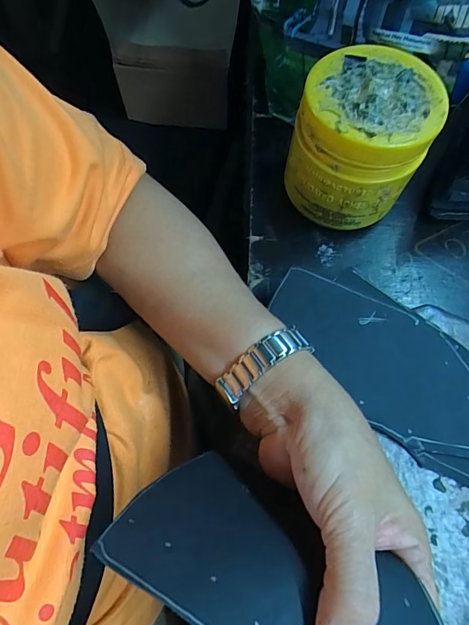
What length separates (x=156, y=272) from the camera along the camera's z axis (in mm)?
238

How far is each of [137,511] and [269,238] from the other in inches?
8.72

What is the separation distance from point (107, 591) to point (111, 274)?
0.21 meters

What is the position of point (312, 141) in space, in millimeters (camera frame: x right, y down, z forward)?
(51, -112, 250)

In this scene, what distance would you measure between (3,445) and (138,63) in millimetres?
569

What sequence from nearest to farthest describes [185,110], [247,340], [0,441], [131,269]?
[0,441] < [247,340] < [131,269] < [185,110]

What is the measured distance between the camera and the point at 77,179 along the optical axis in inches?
8.17

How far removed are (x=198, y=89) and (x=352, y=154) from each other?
0.41 meters

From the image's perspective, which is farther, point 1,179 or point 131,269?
point 131,269

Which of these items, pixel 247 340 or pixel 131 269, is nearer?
pixel 247 340

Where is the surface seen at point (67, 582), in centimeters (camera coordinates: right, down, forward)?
(-7.9, 12.7, 18.0)

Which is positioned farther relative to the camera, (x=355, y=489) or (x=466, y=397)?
(x=466, y=397)

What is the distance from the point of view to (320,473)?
169mm

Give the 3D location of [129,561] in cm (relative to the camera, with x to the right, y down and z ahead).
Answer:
(-4.4, 10.6, 16.2)

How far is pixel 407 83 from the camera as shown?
240 mm

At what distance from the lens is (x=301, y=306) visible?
26.7cm

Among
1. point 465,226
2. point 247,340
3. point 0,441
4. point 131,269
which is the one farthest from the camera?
point 465,226

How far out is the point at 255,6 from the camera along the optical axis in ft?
1.06

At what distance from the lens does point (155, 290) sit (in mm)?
241

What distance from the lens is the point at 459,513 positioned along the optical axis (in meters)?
0.24

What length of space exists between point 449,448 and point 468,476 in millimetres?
20

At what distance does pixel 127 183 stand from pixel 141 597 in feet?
0.91

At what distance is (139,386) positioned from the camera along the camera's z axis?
0.28 metres
